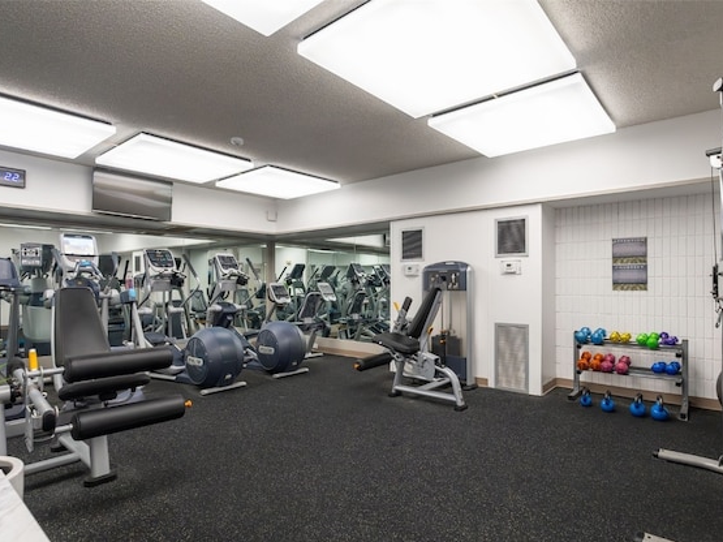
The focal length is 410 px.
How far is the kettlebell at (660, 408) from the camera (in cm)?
357.4
